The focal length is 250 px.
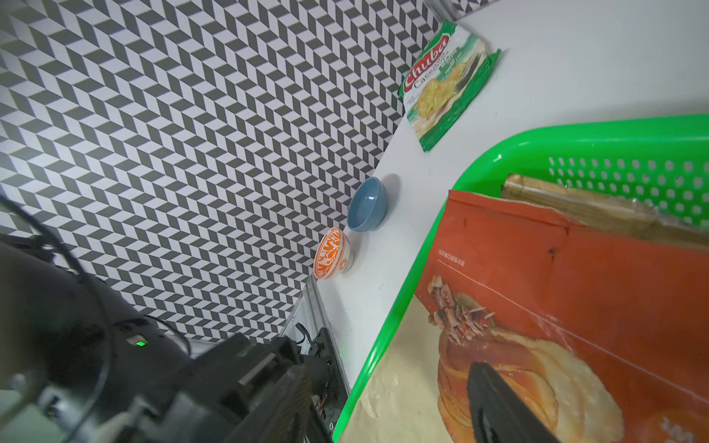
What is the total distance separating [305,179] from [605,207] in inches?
22.52

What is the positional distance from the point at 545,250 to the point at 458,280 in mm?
62

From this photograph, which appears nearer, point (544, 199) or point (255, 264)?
point (544, 199)

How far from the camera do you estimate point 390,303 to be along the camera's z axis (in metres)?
0.399

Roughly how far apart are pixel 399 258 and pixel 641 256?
0.314 m

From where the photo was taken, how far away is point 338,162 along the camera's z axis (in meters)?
0.642

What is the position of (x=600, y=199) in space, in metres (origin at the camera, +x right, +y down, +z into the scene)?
(0.144, -0.017, 0.153)

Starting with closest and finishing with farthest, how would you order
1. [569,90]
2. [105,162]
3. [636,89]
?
[636,89] → [569,90] → [105,162]

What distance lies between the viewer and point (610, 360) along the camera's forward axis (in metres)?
0.116

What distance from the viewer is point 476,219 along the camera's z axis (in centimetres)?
20.0

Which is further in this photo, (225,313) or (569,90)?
(225,313)

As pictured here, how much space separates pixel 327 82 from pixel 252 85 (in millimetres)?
160

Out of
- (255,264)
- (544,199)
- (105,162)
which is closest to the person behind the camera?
(544,199)

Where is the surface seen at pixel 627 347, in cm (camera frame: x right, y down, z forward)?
(11.9, 5.1, 11.3)

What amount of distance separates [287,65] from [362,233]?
1.202ft

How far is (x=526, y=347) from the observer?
0.476 ft

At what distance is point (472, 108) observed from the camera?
0.405 meters

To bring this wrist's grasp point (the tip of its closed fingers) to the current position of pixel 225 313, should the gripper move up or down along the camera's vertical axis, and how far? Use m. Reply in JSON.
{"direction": "down", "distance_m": 0.165}

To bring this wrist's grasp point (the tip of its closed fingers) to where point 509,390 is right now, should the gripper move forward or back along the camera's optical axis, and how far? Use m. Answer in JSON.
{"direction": "back", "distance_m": 0.020}

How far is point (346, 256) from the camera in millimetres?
519

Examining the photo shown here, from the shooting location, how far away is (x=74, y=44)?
0.398 metres

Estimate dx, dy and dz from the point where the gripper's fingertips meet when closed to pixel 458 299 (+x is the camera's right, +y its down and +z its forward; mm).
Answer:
(64, 0, 96)

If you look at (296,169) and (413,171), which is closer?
(413,171)

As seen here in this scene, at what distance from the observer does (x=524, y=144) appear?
20.7 centimetres

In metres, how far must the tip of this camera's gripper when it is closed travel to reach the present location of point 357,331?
0.364

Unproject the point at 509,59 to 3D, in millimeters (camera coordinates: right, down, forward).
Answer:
(220, -245, 383)

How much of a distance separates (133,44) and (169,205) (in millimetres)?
270
